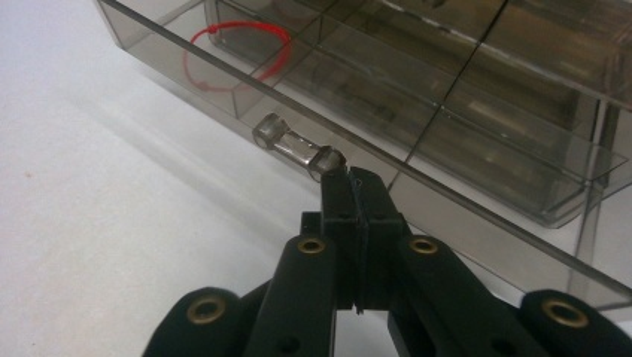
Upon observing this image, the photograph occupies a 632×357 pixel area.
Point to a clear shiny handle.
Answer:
(298, 152)

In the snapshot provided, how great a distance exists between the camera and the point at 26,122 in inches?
6.62

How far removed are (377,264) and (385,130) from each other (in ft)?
0.390

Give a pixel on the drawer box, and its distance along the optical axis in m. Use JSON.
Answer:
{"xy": [461, 112], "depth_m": 0.154}

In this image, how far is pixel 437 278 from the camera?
62mm

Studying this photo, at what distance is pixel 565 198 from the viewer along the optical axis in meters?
0.152

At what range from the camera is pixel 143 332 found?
0.124 meters

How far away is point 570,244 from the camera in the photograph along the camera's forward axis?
16.5 cm

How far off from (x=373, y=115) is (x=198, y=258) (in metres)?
0.116

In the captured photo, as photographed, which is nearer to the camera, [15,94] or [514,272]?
[514,272]

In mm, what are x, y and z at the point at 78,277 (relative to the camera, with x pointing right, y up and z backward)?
(-97, -40, -131)

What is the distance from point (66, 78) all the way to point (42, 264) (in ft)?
0.375

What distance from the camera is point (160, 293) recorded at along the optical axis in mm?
132

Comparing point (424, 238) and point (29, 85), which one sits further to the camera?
point (29, 85)

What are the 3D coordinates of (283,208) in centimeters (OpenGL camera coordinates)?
(-1.5, -1.4, -15.8)

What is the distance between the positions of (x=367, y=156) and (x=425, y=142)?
9.4 centimetres

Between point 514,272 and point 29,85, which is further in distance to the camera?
point 29,85

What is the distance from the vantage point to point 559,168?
14.6 centimetres

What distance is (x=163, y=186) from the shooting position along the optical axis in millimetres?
158
